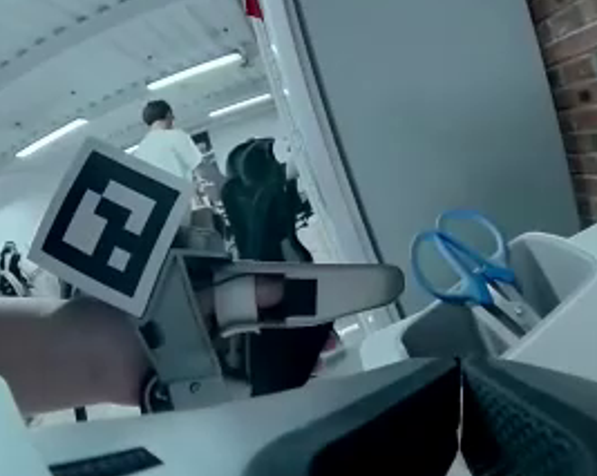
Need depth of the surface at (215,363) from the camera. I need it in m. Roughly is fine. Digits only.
0.18

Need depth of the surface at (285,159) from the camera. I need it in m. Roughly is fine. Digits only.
1.38

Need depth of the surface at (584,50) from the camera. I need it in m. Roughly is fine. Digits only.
0.44

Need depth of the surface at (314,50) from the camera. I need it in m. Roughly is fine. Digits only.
0.55

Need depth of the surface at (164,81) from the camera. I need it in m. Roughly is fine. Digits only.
4.05

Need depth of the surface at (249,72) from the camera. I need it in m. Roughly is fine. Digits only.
4.44

